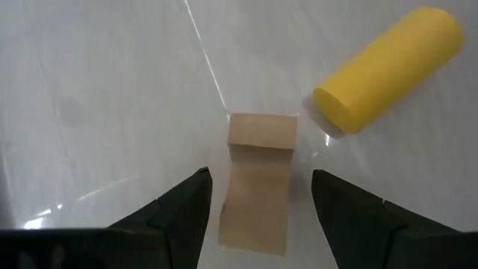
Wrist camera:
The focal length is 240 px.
(1) Quick one: depth of the yellow cylinder?
(a) 16 centimetres (b) 10 centimetres (c) 4 centimetres (d) 6 centimetres
Solution: b
(2) How wide do my fingers need to spread to hold the tan block?
(a) 3 centimetres (b) 5 centimetres
Solution: a
(3) How long would the tan block be if I held it up to a ruler?
(a) 6 centimetres (b) 21 centimetres (c) 11 centimetres (d) 3 centimetres
Solution: a
(4) Estimate the yellow cylinder's real width, not how big it looks in the image.
(a) 5 centimetres (b) 3 centimetres
Solution: b
(5) What depth does the camera see the tan block at?
(a) 23 centimetres (b) 11 centimetres (c) 6 centimetres (d) 3 centimetres
Solution: b
